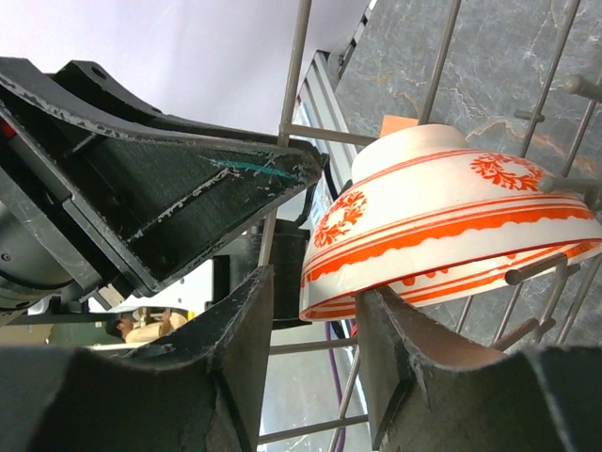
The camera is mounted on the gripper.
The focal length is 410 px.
Estimate how far from the lens the point at [362, 285] is.
[A] 5 cm
[B] 12 cm
[C] 8 cm
[D] 18 cm
=> B
From this vantage point, how far off is the point at [421, 138]?
[A] 3 cm
[B] 7 cm
[C] 30 cm
[D] 14 cm
=> D
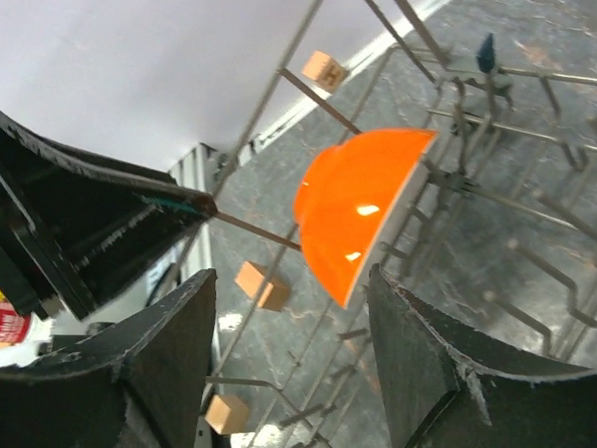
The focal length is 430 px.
Estimate how far from the lens the point at [226, 249] is.
[A] 28 cm
[B] 49 cm
=> B
From this vantage point, how far off is the point at [195, 199]?
[A] 88 cm
[B] 35 cm
[C] 22 cm
[D] 55 cm
=> C
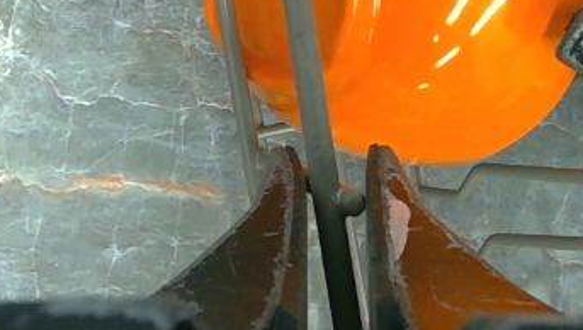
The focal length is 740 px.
Estimate how far from the lens the point at [543, 189] is.
[A] 32 cm
[B] 50 cm
[C] 78 cm
[D] 122 cm
=> A
From this vantage point, how far off is the point at [104, 227]?
[A] 43 cm
[B] 27 cm
=> B
